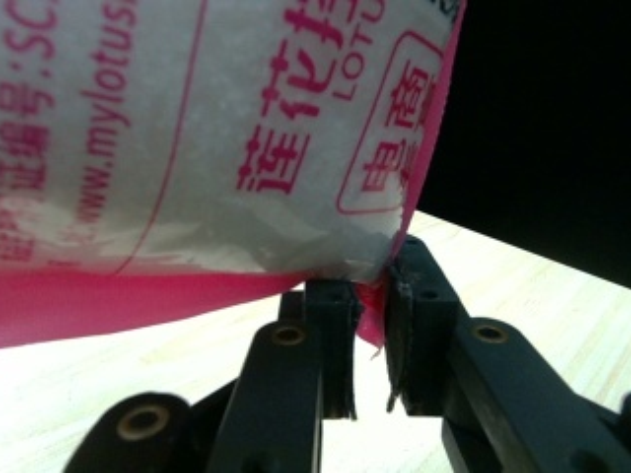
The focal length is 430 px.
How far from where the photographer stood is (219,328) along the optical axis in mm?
221

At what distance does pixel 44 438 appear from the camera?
0.522ft

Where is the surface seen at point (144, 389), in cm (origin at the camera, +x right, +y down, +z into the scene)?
(-7.2, 6.5, 18.2)

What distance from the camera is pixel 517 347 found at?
0.066m

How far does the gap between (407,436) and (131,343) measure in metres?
0.134

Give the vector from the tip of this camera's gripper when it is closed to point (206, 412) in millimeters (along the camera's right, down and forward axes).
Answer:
(-29, 18, -51)

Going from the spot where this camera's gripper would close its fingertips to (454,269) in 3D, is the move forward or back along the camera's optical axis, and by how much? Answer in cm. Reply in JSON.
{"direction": "forward", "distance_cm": 17.6}

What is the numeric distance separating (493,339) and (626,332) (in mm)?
224

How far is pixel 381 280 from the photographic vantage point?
0.298 ft

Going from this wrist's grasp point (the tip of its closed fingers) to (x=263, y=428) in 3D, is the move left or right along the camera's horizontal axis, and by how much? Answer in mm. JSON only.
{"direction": "left", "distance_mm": 19}

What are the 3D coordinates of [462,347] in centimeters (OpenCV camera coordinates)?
(2.4, 1.8, 6.8)

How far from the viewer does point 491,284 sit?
0.894 ft

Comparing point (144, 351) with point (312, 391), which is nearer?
point (312, 391)

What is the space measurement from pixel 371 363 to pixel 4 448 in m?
0.147

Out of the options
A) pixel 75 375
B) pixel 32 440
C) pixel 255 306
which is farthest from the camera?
pixel 255 306

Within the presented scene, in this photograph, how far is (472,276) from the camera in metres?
0.281

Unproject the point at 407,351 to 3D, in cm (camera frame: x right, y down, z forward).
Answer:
(1.7, 2.1, 7.7)

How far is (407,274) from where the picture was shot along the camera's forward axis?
8.3 cm

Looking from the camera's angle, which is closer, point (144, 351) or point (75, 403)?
point (75, 403)

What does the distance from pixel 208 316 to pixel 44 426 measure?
0.280 ft

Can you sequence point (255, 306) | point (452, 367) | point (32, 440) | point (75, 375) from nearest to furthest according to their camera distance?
point (452, 367)
point (32, 440)
point (75, 375)
point (255, 306)

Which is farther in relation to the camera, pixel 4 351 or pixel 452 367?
pixel 4 351

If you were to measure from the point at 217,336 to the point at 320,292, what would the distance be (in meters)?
0.150

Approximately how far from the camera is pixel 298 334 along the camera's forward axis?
0.235 feet

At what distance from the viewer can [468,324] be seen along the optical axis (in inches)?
2.89

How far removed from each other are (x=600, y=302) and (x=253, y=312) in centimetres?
21.3

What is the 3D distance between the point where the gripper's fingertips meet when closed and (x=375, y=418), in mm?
92
